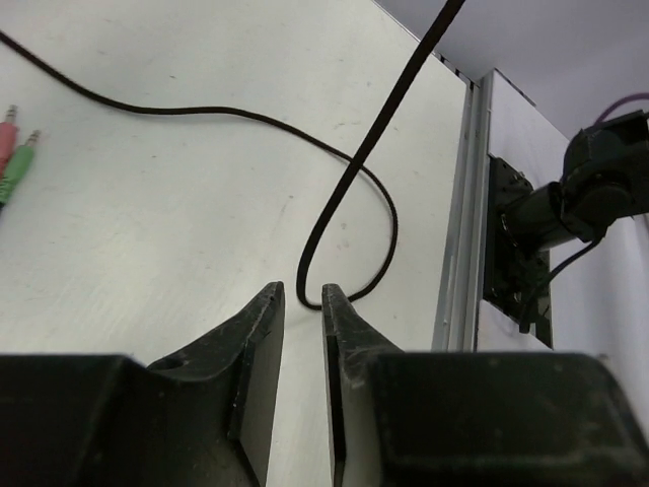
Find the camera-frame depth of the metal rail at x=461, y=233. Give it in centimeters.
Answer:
40.3 cm
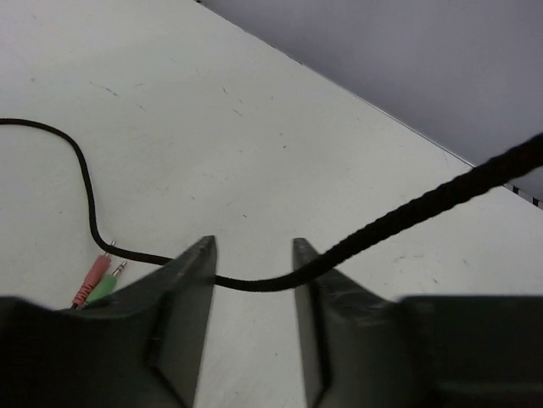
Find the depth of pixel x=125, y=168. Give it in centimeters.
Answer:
28.4 cm
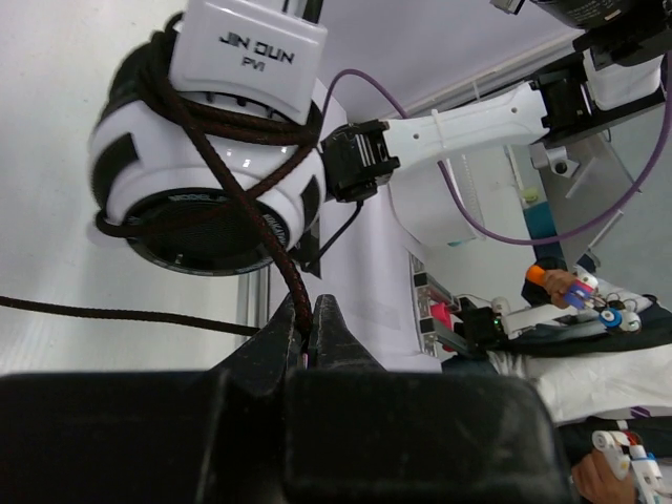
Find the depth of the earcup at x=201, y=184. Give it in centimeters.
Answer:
14.4 cm
